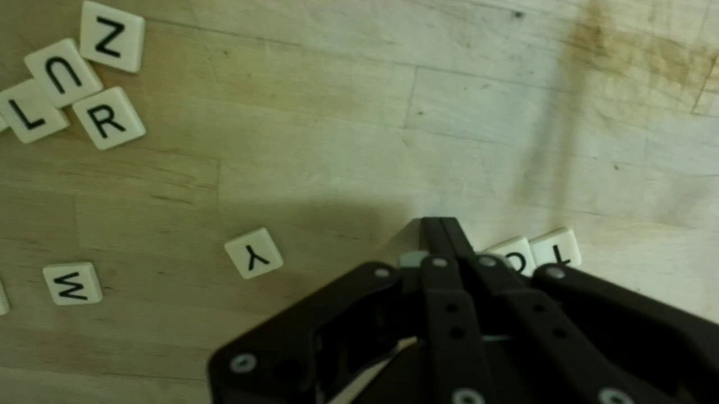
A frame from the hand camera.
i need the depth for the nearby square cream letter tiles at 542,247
I'd estimate 17.6 centimeters.

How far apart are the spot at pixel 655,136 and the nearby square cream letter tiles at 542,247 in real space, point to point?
Roughly 6.1 centimeters in a straight line.

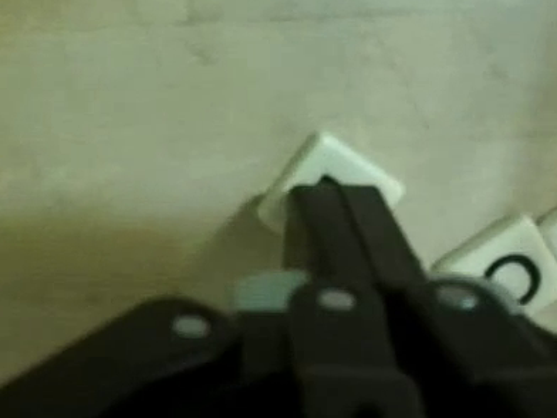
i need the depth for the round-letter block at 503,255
I'd estimate 19.4 centimeters.

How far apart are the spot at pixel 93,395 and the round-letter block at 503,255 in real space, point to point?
Roughly 10.7 centimeters in a straight line.

